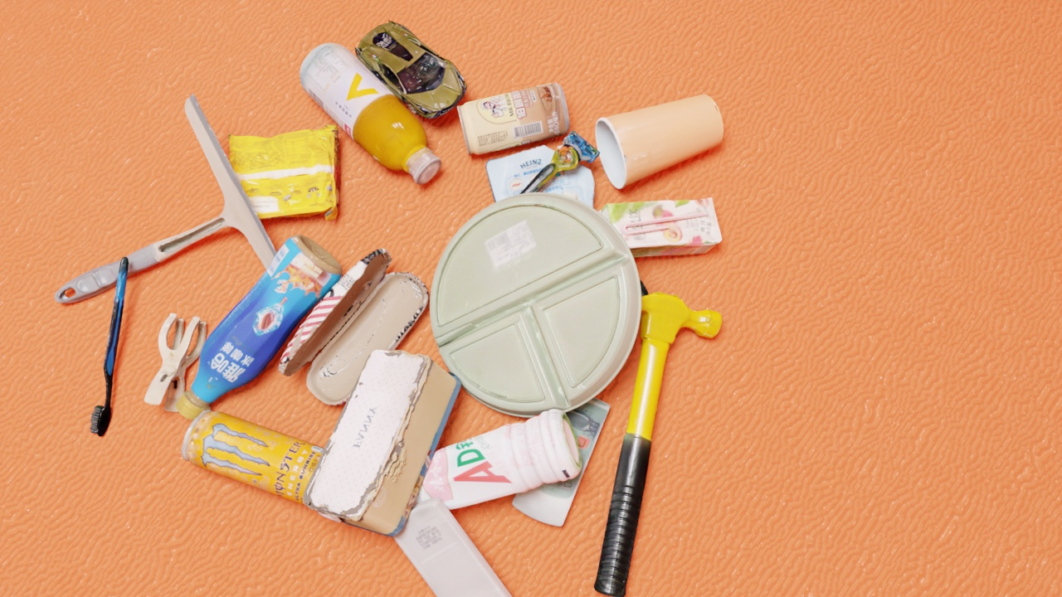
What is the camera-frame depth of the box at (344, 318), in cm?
78.0
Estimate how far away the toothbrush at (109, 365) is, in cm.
79.5
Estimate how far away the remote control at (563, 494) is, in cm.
76.9
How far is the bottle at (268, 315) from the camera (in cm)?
77.6
